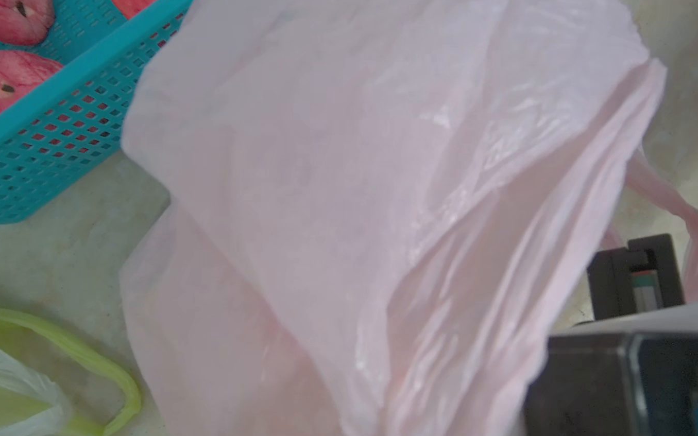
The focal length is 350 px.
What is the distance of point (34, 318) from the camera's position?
31.0cm

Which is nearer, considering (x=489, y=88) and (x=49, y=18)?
(x=489, y=88)

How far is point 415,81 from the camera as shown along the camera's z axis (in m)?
0.073

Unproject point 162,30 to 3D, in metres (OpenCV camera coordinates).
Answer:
(-0.121, -0.115, 0.256)

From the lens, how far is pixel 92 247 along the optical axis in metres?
0.323

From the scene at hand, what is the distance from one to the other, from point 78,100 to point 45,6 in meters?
0.152

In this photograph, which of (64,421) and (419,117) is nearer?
(419,117)

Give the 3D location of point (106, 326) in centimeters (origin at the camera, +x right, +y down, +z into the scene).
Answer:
(-20.1, 8.7, 31.0)

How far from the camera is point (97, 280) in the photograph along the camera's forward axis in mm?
318

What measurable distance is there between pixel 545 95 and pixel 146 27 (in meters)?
0.251

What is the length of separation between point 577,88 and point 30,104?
0.291 m

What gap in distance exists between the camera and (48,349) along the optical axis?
312 millimetres

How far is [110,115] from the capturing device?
289 mm

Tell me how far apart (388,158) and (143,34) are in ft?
0.775

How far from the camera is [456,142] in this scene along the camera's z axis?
0.223 ft

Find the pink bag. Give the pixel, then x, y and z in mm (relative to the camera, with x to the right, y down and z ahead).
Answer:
[391,137], at (9, -15, 70)

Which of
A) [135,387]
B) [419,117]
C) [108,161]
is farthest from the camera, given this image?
[108,161]

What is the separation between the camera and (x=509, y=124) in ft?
0.220
